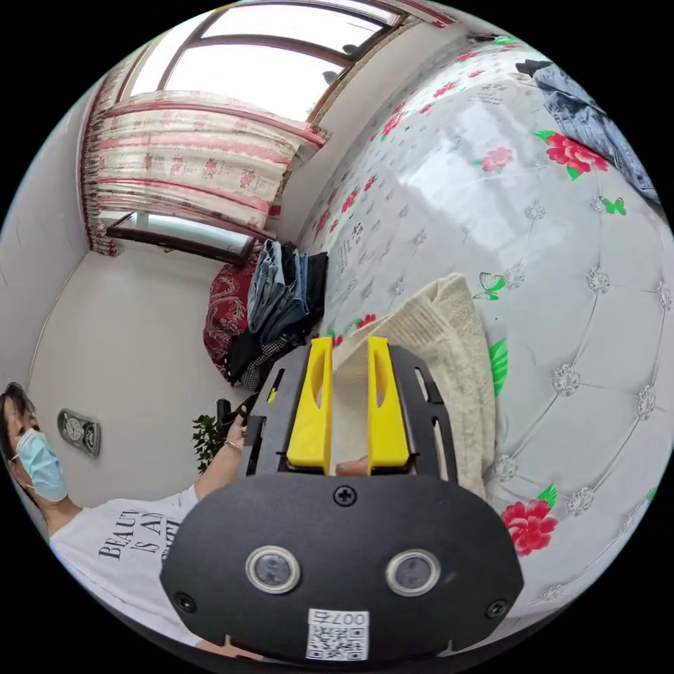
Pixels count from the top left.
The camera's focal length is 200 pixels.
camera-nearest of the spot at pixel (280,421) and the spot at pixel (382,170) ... spot at pixel (280,421)
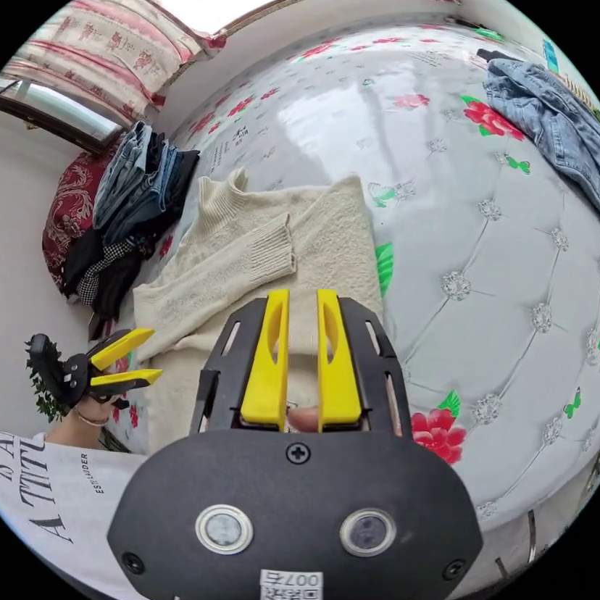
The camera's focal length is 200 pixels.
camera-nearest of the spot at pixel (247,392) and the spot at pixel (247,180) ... spot at pixel (247,392)
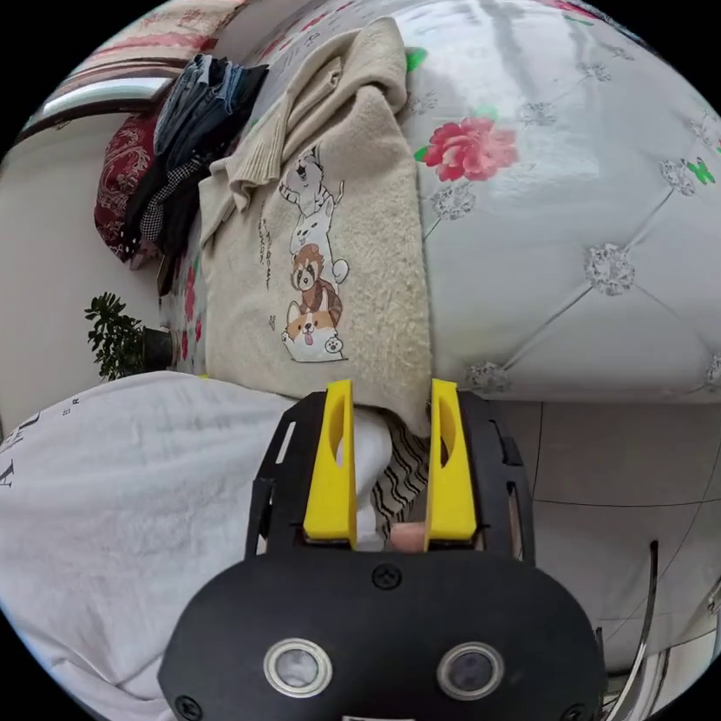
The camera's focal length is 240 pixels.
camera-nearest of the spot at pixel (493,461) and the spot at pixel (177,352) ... spot at pixel (493,461)
